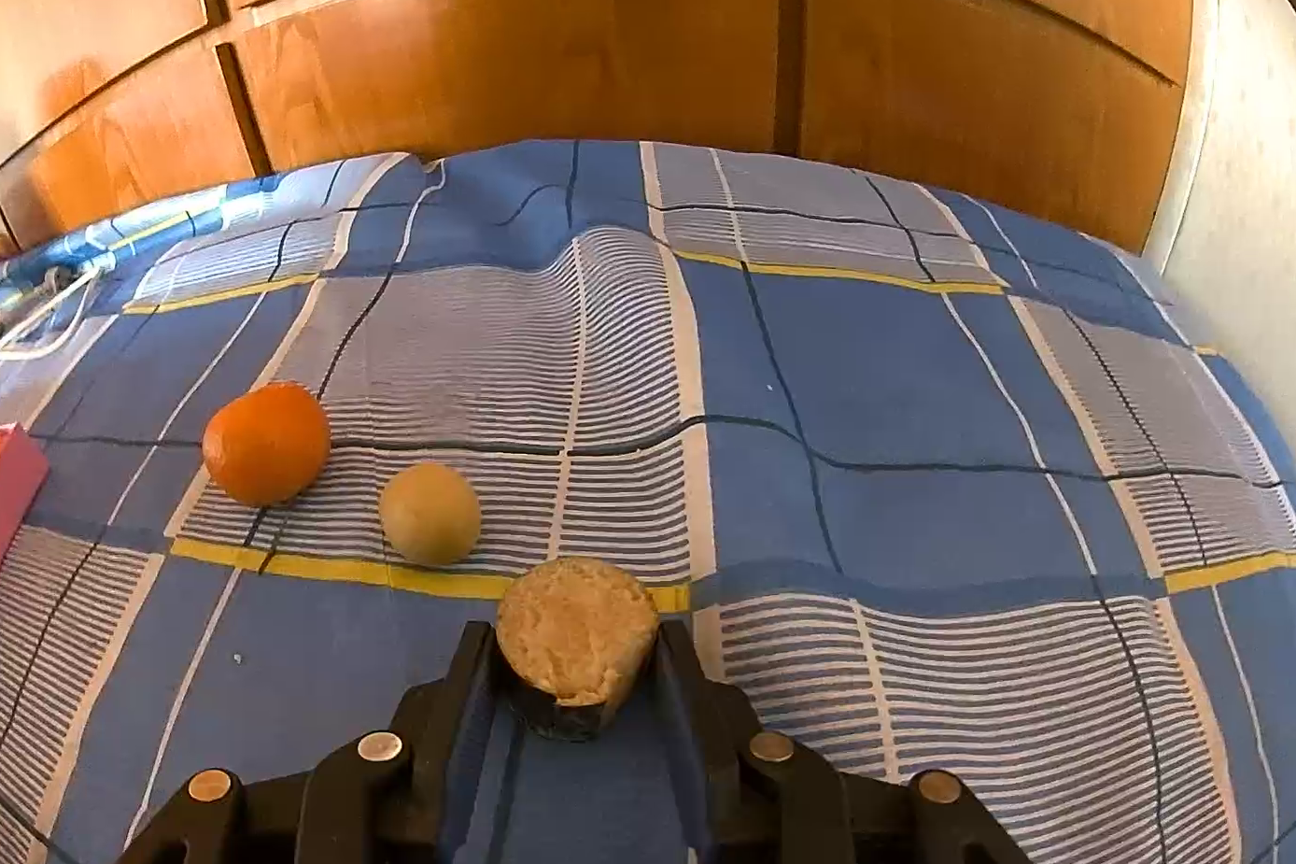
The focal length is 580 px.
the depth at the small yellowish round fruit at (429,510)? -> 5.5 inches
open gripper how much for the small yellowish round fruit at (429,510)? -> 1.0 inches
